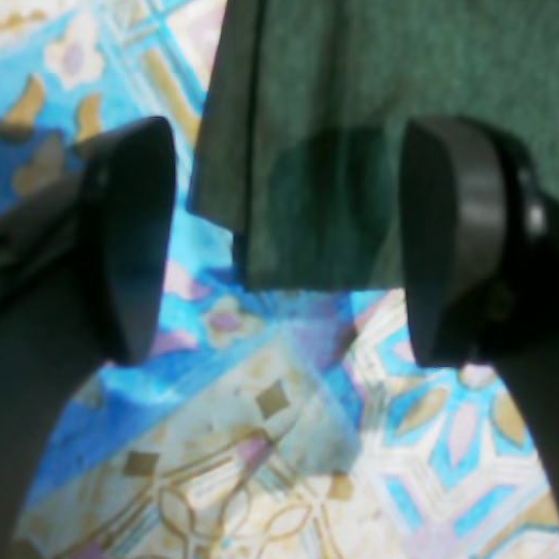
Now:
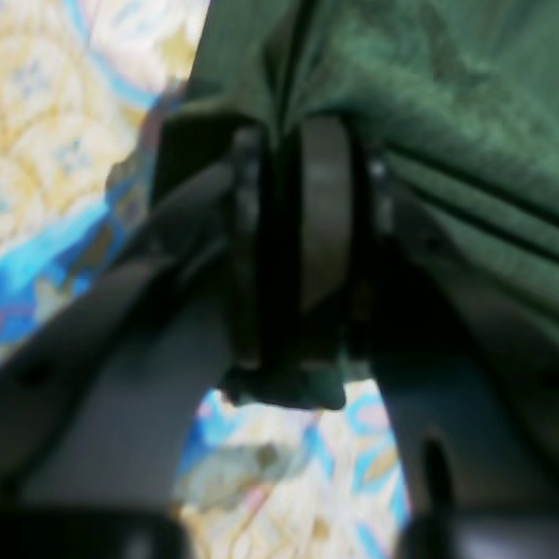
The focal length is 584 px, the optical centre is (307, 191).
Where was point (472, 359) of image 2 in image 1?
on the gripper
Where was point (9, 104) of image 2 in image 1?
out of view
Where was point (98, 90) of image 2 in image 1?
out of view
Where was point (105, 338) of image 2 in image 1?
on the gripper
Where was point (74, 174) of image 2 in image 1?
out of view
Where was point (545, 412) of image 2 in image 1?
on the gripper
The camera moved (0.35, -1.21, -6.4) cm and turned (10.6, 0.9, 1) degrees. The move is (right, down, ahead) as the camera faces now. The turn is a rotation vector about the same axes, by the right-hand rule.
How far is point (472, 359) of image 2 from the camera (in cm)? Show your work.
Same point in image 1: it moves with the camera, so can't triangulate
Estimated depth ≈ 6.8 cm
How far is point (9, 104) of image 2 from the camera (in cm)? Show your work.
Same point in image 1: out of view, so can't triangulate
Estimated depth ≈ 18.9 cm
